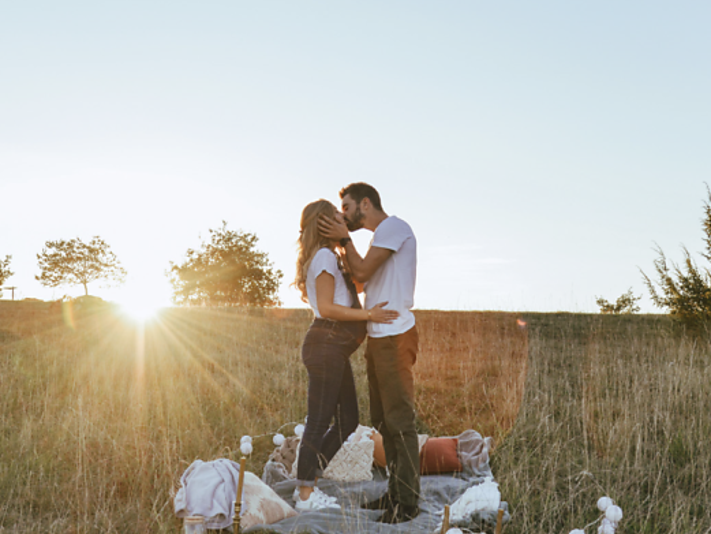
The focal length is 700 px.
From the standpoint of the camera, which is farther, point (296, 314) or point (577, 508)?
point (296, 314)

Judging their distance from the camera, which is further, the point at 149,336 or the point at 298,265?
the point at 149,336

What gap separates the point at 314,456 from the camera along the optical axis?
572cm

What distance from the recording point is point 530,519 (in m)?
5.17

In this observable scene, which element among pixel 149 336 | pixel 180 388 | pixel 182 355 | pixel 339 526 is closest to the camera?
pixel 339 526

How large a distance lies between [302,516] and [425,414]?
12.9ft

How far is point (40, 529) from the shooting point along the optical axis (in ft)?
16.3

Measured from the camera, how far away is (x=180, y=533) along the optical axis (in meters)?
5.02

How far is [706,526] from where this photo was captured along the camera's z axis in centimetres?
484

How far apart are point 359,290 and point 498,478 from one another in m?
2.15

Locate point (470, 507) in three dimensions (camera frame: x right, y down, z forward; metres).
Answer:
(0.91, 1.92, 5.39)

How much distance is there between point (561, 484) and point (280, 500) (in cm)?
245

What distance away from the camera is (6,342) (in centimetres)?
1510

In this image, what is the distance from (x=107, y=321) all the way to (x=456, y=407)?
12683 mm

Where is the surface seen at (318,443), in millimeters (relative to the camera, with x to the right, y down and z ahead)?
(-304, 1476, 5718)

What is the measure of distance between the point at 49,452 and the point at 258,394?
3310mm

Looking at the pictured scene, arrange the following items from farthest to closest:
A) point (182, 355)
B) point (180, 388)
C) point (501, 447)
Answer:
point (182, 355) → point (180, 388) → point (501, 447)

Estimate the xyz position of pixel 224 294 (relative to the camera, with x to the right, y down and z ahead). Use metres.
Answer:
(-9.71, 2.17, 52.17)

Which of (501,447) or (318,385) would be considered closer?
(318,385)

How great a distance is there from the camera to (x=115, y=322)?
18.7 metres

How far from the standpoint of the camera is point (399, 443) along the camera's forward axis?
5.28 m

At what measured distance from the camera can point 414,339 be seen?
5.43 metres

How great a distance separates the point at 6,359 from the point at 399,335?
9.50m
